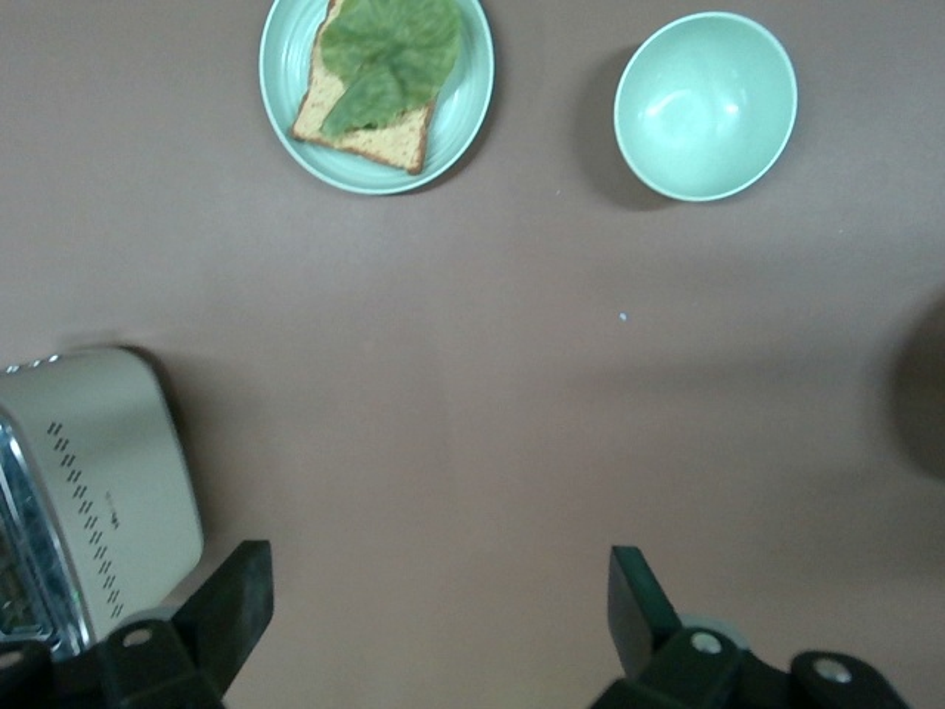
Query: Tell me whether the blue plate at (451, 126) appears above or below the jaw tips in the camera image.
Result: Above.
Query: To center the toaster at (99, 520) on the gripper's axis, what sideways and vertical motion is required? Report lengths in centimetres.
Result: Left by 29.4 centimetres and down by 9.2 centimetres.
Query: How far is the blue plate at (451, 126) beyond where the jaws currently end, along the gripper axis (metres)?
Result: 0.349 metres.
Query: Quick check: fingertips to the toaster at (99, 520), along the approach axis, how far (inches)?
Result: 11.2 inches.
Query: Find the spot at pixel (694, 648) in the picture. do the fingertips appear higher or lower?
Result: Higher.
